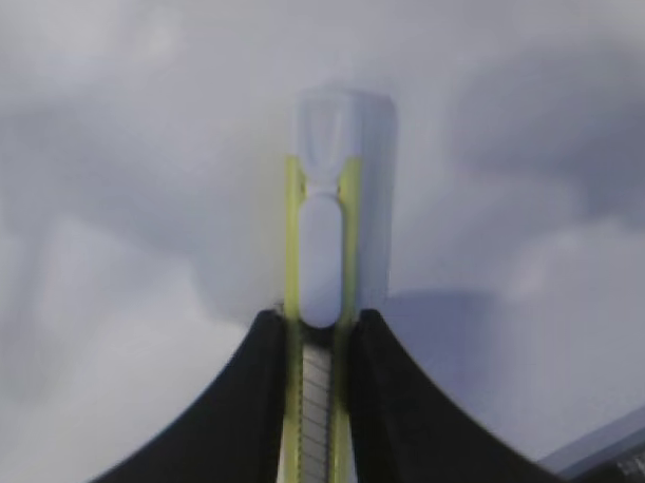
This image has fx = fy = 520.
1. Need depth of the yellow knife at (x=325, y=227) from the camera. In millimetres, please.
105 mm
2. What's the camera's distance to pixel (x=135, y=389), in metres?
0.134 m
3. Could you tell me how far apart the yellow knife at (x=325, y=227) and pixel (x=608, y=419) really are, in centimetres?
9.2 cm
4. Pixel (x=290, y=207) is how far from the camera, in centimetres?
10.8 cm
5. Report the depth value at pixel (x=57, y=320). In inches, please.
5.0 in
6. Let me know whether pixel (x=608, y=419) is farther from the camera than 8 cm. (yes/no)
Yes
